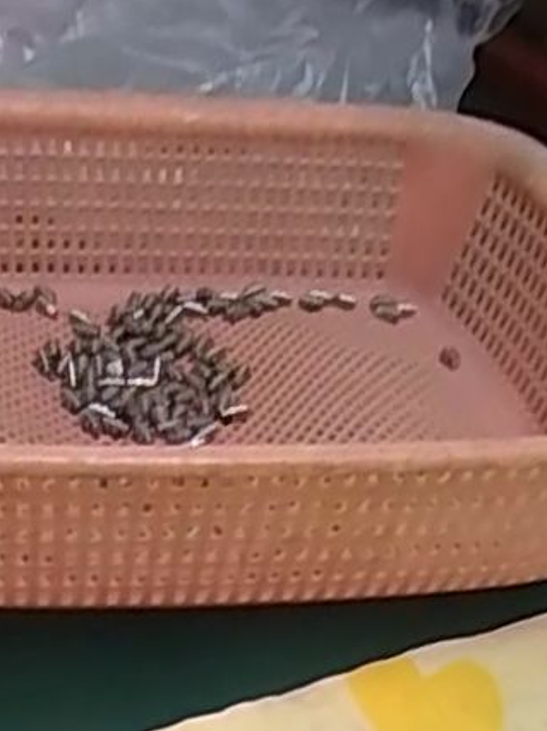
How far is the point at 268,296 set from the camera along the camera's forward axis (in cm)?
43.8

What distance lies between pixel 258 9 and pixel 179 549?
15.59 inches

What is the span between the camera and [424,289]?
0.444 meters

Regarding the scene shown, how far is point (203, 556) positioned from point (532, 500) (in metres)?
0.086

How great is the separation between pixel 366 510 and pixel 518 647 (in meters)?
0.069

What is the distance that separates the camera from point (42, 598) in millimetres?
267

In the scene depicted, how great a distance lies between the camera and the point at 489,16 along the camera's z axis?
52.8 cm

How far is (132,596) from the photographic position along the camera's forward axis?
0.898 feet

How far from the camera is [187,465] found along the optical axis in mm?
231

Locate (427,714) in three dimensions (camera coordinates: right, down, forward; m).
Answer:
(0.040, 0.091, 0.269)

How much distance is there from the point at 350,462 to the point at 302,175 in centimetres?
21.2

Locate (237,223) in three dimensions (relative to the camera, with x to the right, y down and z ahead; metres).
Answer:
(-0.015, -0.054, 0.436)

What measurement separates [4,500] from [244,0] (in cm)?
41.7

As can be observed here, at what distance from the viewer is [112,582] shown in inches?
10.53

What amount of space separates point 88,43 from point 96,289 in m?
0.189

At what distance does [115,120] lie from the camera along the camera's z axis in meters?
0.411

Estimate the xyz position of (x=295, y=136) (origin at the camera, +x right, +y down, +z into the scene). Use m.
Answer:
(0.007, -0.084, 0.425)

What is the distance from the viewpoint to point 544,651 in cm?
29.7
